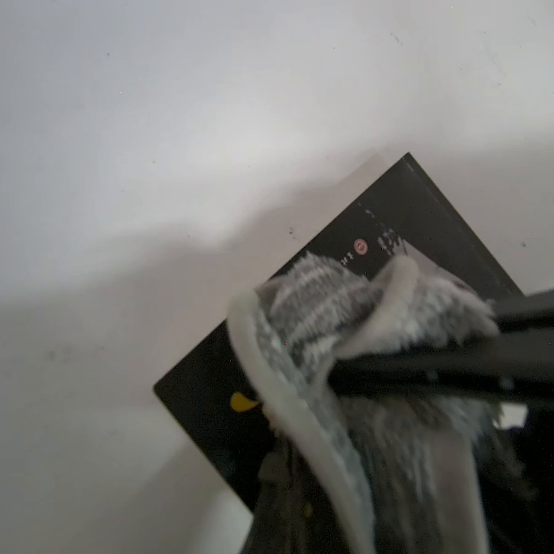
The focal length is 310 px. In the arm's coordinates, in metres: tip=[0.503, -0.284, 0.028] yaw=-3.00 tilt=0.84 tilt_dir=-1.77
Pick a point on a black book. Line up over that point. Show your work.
Black book: at (413, 216)
Where the gripper would land: (275, 439)
Offset right in the image ≈ 0.062 m
Offset up in the image ≈ 0.085 m
Image right, in the arm's axes = (cos(yaw), sin(yaw)) = (cos(-3.00), sin(-3.00)) = (-0.990, -0.141)
Image up, in the arm's axes = (-sin(yaw), cos(yaw)) = (0.141, -0.990)
Move = offset right * image right + offset up * image up = 0.062 * (-0.990, -0.141) + 0.085 * (0.141, -0.990) = (-0.049, -0.093) m
Goal = tip + move = (0.503, -0.284) + (-0.049, -0.093) = (0.454, -0.377) m
Length of the move = sqrt((-0.049)^2 + (-0.093)^2) = 0.105 m
Lined up to begin with (within 0.02 m)? 0.105 >= 0.02, so no
